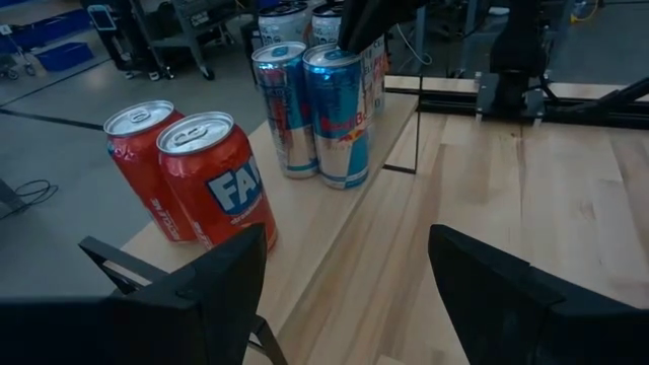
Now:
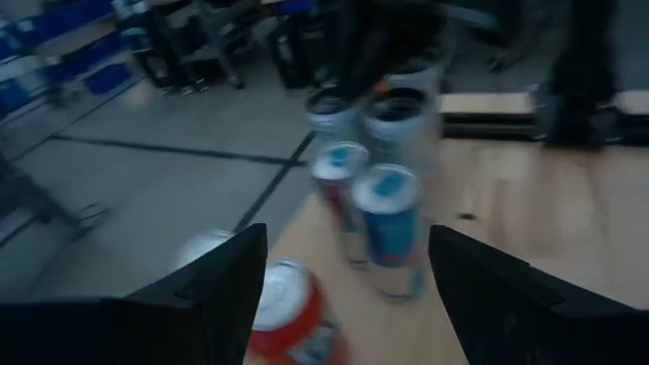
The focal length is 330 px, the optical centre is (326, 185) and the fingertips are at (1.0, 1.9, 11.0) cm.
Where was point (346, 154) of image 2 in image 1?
[287, 48]
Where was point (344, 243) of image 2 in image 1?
[287, 143]
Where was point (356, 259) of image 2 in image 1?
[298, 162]
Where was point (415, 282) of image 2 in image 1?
[358, 164]
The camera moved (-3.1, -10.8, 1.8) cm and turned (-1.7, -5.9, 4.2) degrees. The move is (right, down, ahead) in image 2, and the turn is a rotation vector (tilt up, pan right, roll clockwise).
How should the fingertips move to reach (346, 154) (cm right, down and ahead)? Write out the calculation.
In image 1: (287, 48)
Lens distortion: small
Without the rotation = (287, 48) rotated by (1.7, 5.9, -4.2) degrees = (311, 40)
Disparity in y = 40 − 154 = -114 px
Pixels from centre = 40 − 185 = -145 px
Depth = (focal length × move down − pixels from centre × move ahead) ÷ disparity = (330 × (-10.8) − (-145) × 1.8) ÷ (-114) = (-3564 − (-261)) ÷ (-114) = -3303 ÷ (-114) = 29.0 cm
Right of the camera = (x − centre x) × depth ÷ focal length = (346 − 326) × 29.0 ÷ 330 = 1.8 cm
Down from the camera = (y − centre y) × depth ÷ focal length = (154 − 185) × 29.0 ÷ 330 = -2.7 cm
From the fingertips = (right, down, depth) − fingertips = (1.8, -2.7, 29.0) − (1.0, 1.9, 11.0) = (0.8, -4.6, 18.0) cm
Between the fingers? no
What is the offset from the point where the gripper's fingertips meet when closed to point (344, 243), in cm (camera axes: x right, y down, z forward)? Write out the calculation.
In image 1: (287, 143)
Lens distortion: small
Without the rotation = (287, 143) rotated by (1.7, 5.9, -4.2) degrees = (318, 135)
Disparity in y = 135 − 243 = -108 px
Pixels from centre = 135 − 185 = -50 px
Depth = (focal length × move down − pixels from centre × move ahead) ÷ disparity = (330 × (-10.8) − (-50) × 1.8) ÷ (-108) = (-3564 − (-90)) ÷ (-108) = -3474 ÷ (-108) = 32.2 cm
Right of the camera = (x − centre x) × depth ÷ focal length = (344 − 326) × 32.2 ÷ 330 = 1.8 cm
Down from the camera = (y − centre y) × depth ÷ focal length = (243 − 185) × 32.2 ÷ 330 = 5.7 cm
From the fingertips = (right, down, depth) − fingertips = (1.8, 5.7, 32.2) − (1.0, 1.9, 11.0) = (0.8, 3.8, 21.2) cm
Between the fingers? no
